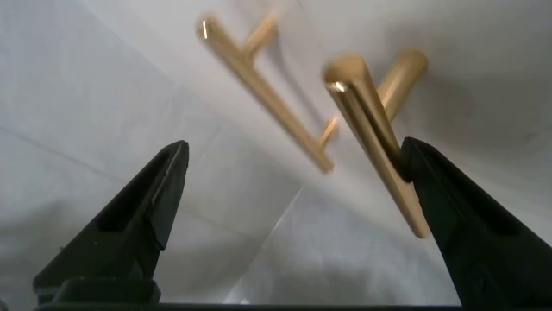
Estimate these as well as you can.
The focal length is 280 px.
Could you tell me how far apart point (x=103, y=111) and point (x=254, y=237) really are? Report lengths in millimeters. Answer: 542 millimeters
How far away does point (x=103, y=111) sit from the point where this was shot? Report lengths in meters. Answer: 0.466 meters
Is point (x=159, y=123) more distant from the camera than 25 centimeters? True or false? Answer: true
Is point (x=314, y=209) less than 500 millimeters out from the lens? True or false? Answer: false
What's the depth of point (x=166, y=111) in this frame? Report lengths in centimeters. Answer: 52.9 centimeters
